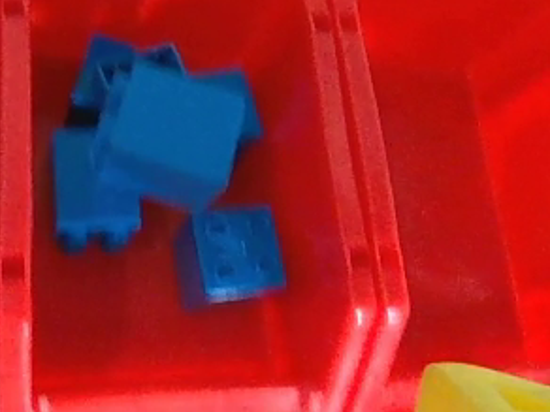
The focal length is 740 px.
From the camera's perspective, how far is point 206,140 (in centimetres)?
23.3

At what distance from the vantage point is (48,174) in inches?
11.65

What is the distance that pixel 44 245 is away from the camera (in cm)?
28.9

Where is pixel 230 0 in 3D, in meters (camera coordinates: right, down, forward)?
(-0.018, -0.082, 0.292)

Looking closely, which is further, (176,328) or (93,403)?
(176,328)

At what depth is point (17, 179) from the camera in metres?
0.219

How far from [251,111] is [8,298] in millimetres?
136

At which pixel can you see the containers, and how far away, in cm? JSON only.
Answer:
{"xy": [0, 192], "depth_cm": 21.7}

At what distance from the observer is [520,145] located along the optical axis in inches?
13.94

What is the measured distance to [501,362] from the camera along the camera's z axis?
0.344m

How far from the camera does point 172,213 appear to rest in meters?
0.313

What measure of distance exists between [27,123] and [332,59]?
0.369ft

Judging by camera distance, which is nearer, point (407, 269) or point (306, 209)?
point (306, 209)

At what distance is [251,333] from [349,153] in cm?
9.2

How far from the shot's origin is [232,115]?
23.8cm

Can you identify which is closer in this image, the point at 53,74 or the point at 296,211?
the point at 296,211

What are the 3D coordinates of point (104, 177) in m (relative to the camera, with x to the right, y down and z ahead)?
(-0.057, -0.010, 0.243)

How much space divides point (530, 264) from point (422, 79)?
0.330 ft
